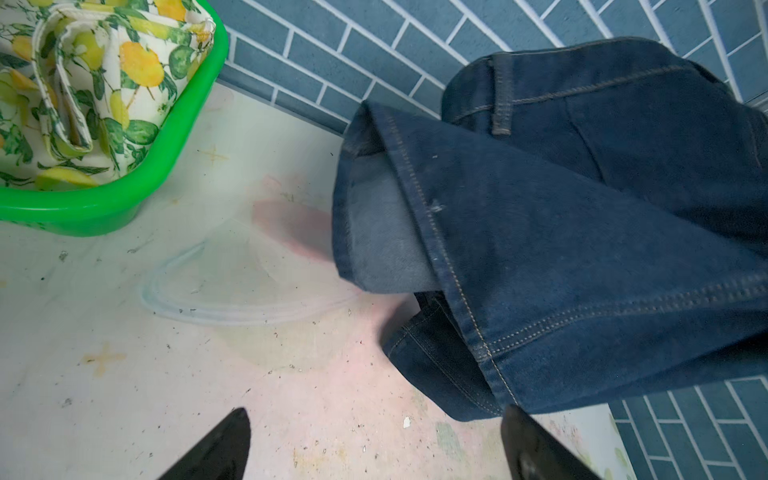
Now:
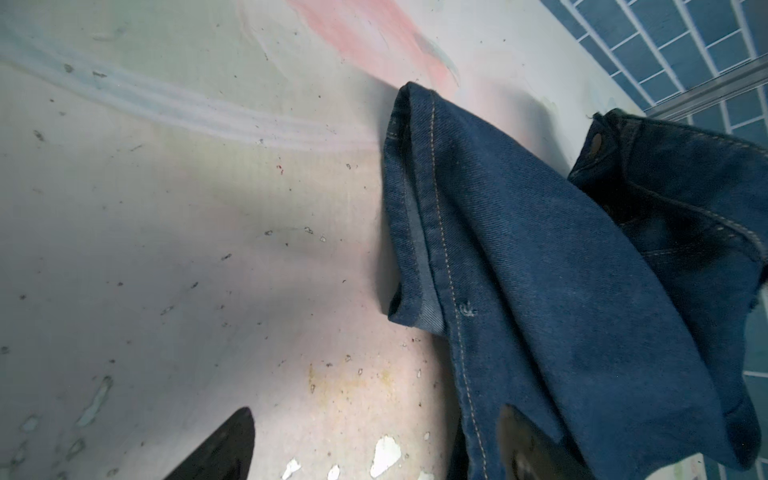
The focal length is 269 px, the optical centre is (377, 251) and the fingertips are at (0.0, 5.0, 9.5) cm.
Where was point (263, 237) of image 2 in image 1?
[267, 375]
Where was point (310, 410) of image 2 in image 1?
[294, 478]
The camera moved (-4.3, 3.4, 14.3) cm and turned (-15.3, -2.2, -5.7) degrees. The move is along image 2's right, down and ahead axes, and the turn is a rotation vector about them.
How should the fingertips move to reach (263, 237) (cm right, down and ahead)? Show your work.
Same point in image 1: (267, 375)
Lens distortion: small, but non-square pixels can throw off triangulation
Depth ≈ 13.6 cm
Right of the camera = (x - centre x) · depth / focal length = (263 - 377) · 13.6 / 269 = -5.8 cm
Down from the camera = (y - centre y) · depth / focal length = (237 - 251) · 13.6 / 269 = -0.7 cm
From the fingertips = (right, down, depth) - fingertips = (-5.8, -0.7, 13.6) - (0.0, 5.0, 9.5) = (-5.8, -5.7, 4.1) cm
Between the fingers? no
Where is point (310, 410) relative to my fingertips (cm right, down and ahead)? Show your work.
Same point in image 1: (294, 478)
Lens distortion: small, but non-square pixels can throw off triangulation
Depth ≈ 13.6 cm
Right of the camera ≈ -3.4 cm
Down from the camera ≈ 7.5 cm
From the fingertips = (right, down, depth) - fingertips = (-3.4, 7.5, 13.6) - (0.0, 5.0, 9.5) = (-3.4, 2.5, 4.1) cm
Between the fingers? no
